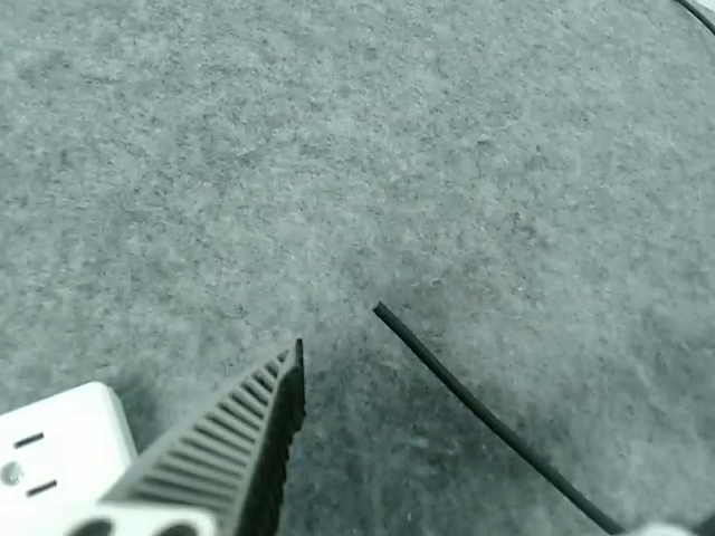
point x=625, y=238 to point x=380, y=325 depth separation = 2.2 in
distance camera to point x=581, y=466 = 7.3 in
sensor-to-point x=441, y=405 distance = 7.1 in
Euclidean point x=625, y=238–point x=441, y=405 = 5.2 in
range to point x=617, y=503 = 7.3 in
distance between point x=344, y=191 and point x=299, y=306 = 2.1 in
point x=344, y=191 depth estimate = 8.1 in
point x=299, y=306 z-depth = 7.1 in
